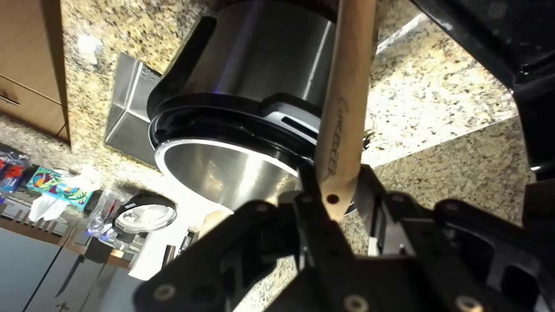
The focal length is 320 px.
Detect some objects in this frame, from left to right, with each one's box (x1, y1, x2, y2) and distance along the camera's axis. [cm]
1. wooden cabinet: [0, 0, 69, 142], 112.4 cm
2. colorful tissue box: [26, 167, 92, 211], 131.8 cm
3. clear plastic bag: [87, 188, 131, 239], 131.5 cm
4. pressure cooker lid: [113, 195, 177, 234], 123.3 cm

